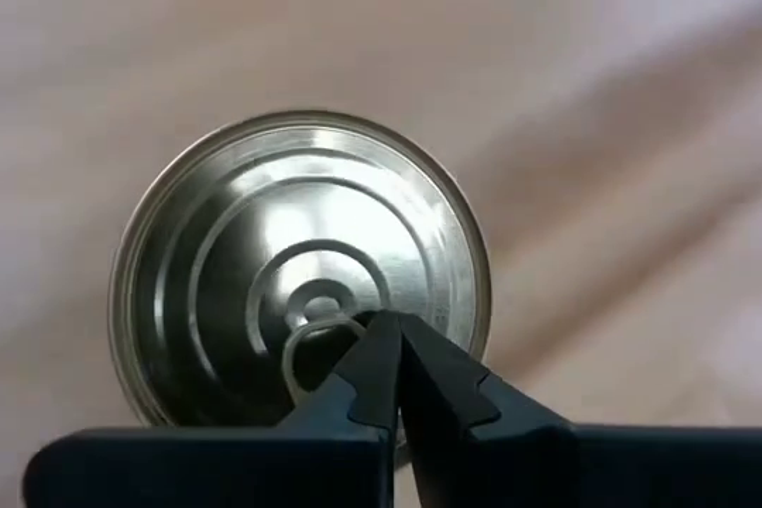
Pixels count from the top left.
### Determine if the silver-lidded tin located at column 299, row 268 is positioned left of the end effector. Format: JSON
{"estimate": true}

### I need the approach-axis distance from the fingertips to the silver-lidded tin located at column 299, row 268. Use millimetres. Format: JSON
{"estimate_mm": 20}

